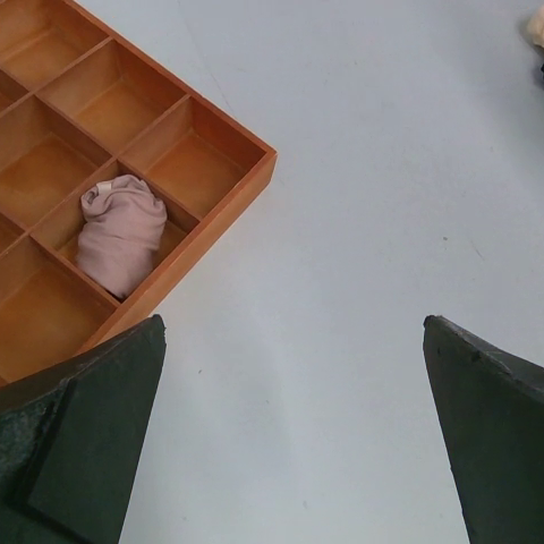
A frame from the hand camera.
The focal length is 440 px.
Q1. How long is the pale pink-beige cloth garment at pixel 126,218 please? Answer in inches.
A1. 3.7 inches.

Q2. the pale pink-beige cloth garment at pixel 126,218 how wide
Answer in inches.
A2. 2.2 inches.

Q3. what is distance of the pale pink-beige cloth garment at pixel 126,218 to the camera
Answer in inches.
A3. 12.7 inches.

